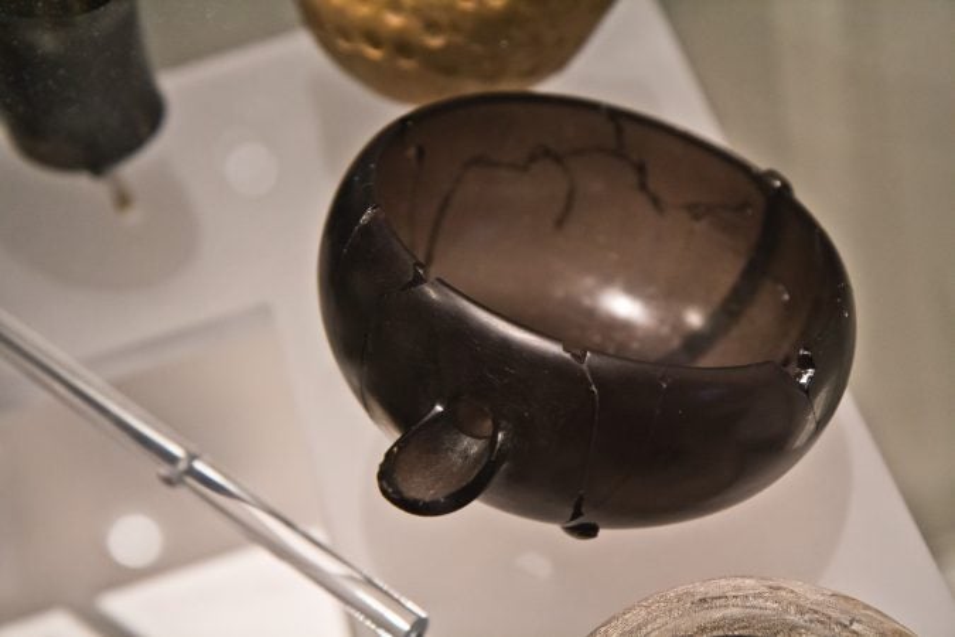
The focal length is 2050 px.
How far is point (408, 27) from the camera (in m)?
0.592
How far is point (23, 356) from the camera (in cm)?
61.9
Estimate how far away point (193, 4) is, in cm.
68.6
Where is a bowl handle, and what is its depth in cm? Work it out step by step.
Pixel: (443, 460)
Edge pixels: (386, 498), (497, 422)
Size in the image = √((497 − 386)² + (498 − 422)²) = 135 px
True size ≈ 3.3 cm
Depth = focal length × true size ÷ size in the image = 2050 × 3.3 ÷ 135 = 50.1 cm
